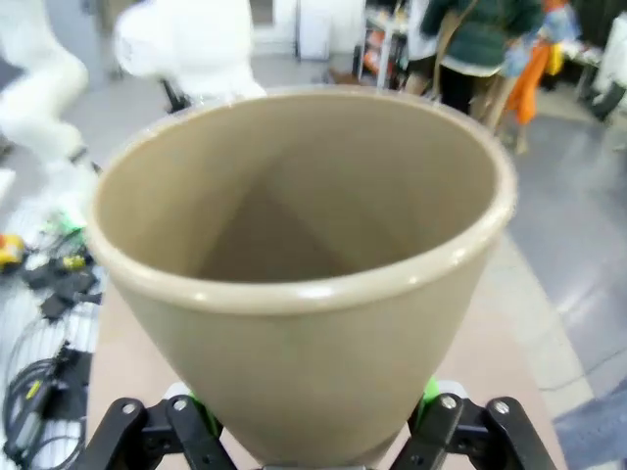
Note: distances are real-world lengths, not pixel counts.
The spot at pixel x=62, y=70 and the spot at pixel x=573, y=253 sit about 2.460 meters from each other.
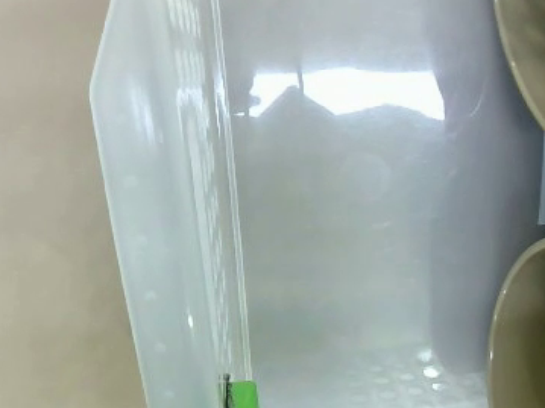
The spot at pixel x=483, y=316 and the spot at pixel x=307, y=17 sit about 0.116 meters from each other.
